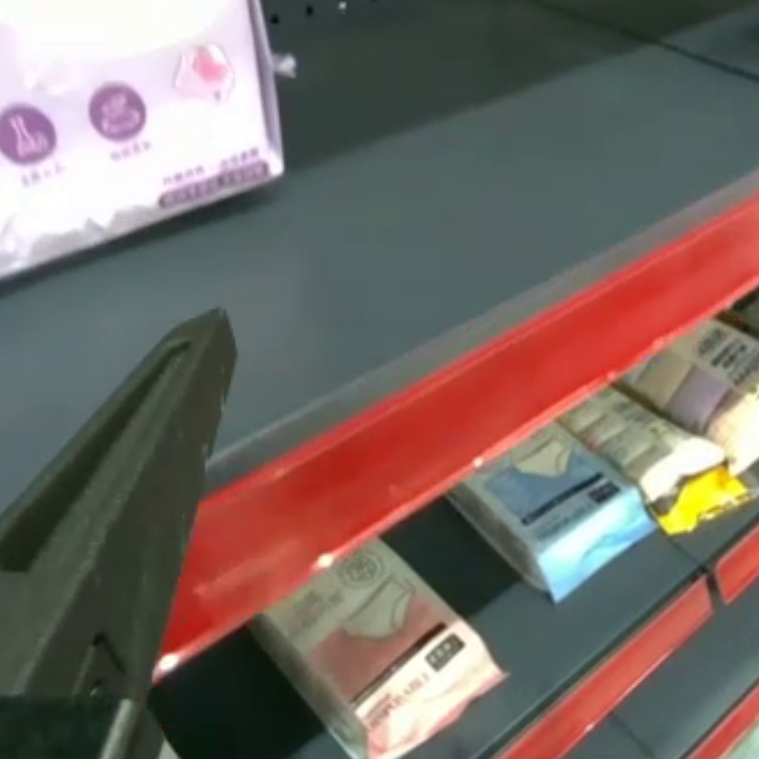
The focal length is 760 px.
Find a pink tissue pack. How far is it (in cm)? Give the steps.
Location: (386, 660)
Edges: (310, 705), (442, 600)
Size in pixels = sqrt((442 - 310)^2 + (705 - 600)^2) = 169 px
True size ≈ 12.8 cm
Distance from the camera = focal length * true size / size in pixels = 760 * 12.8 / 169 = 57.6 cm
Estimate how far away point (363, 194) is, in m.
0.34
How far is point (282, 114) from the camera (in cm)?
40.6
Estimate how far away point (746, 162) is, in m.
0.35
